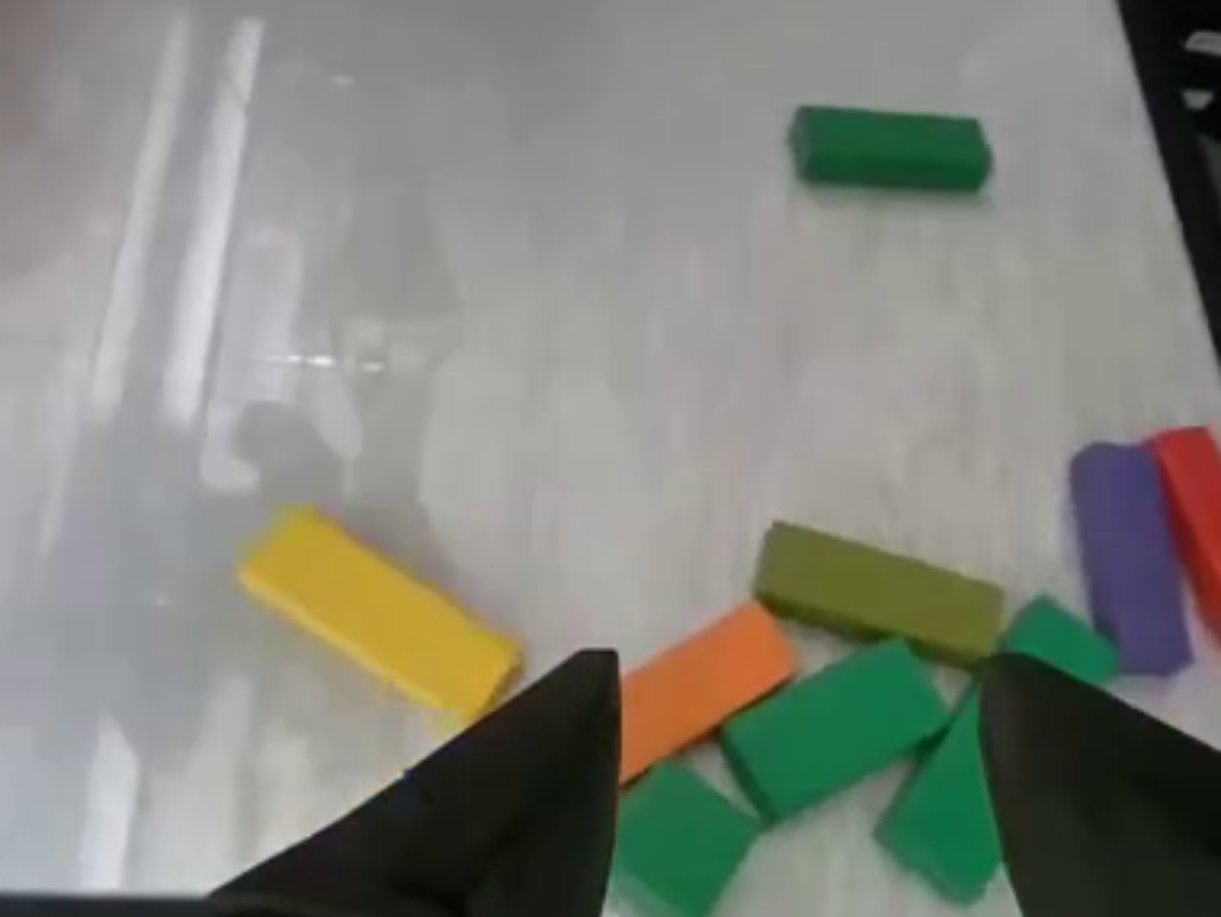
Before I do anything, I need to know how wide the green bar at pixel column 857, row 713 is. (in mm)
approx. 29 millimeters
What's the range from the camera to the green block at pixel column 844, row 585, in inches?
approx. 11.9 inches
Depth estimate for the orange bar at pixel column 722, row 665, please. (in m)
approx. 0.284 meters
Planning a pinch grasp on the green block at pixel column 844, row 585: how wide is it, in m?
approx. 0.025 meters
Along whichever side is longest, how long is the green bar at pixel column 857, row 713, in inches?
approx. 2.4 inches
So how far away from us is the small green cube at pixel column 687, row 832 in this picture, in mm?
approx. 256 millimeters
